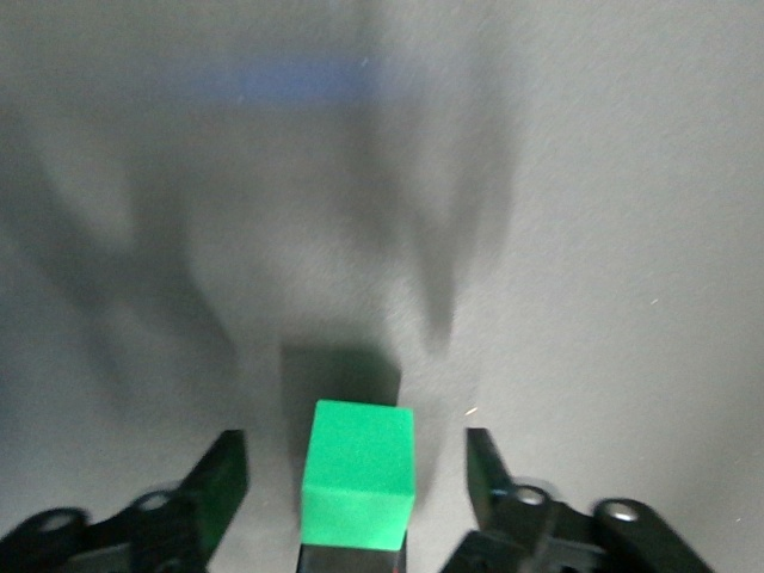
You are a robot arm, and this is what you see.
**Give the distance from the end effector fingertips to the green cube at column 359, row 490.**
about 0.030 metres

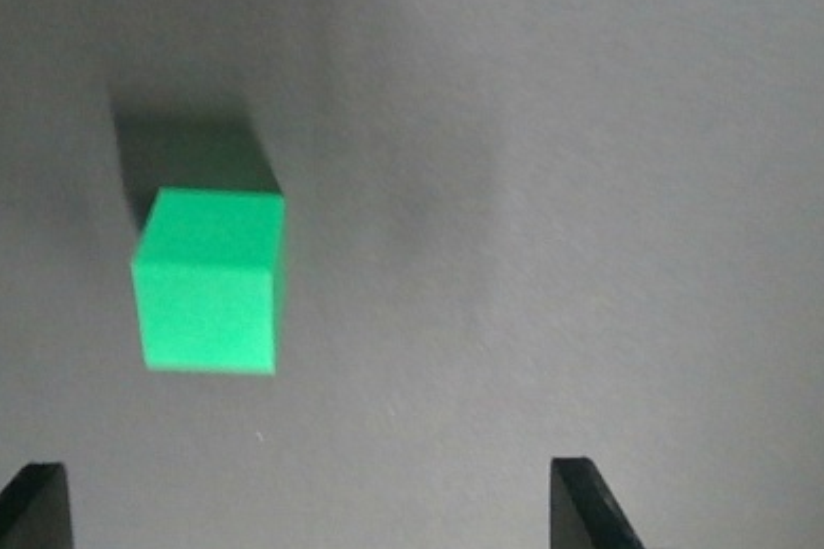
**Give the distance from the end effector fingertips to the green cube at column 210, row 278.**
about 0.063 metres

